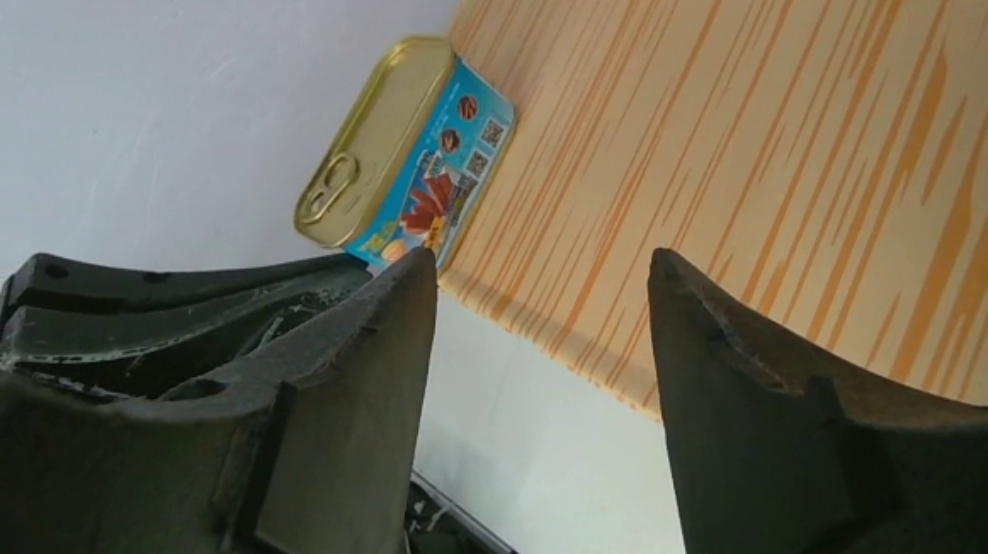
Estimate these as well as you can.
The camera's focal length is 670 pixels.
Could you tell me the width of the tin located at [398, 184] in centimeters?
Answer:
7.1 centimeters
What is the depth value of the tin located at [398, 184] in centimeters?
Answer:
26.5 centimeters
